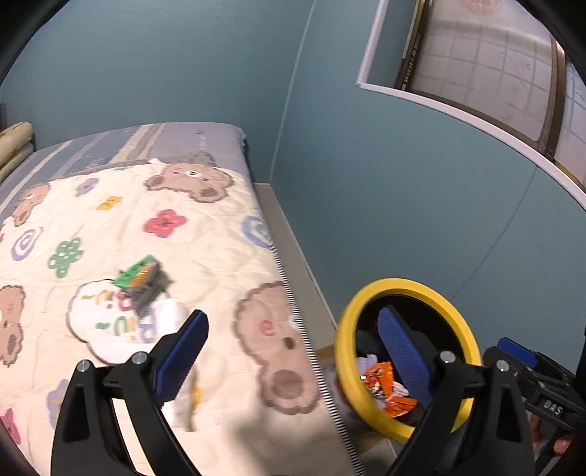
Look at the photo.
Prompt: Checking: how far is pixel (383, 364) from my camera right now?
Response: approx. 402 mm

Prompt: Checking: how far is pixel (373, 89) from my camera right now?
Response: approx. 577 mm

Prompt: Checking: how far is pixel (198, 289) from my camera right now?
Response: approx. 291 mm

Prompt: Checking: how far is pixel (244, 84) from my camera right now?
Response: approx. 1147 mm

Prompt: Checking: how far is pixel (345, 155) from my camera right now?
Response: approx. 777 mm

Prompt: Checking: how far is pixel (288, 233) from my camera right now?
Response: approx. 1290 mm

